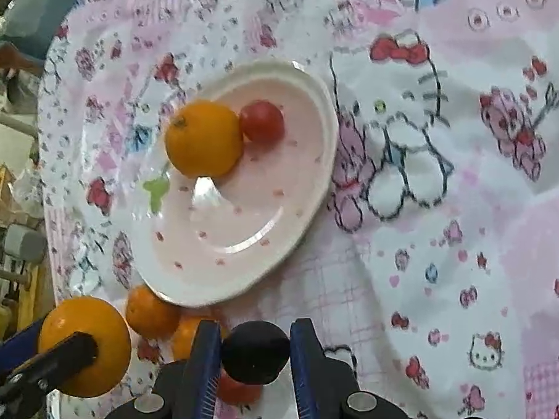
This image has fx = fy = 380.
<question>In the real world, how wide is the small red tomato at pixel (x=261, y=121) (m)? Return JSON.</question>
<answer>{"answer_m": 0.032}</answer>
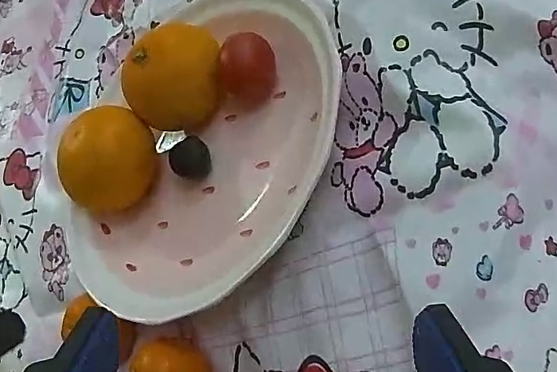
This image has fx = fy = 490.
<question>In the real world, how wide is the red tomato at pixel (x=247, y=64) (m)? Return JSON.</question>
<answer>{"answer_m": 0.031}</answer>
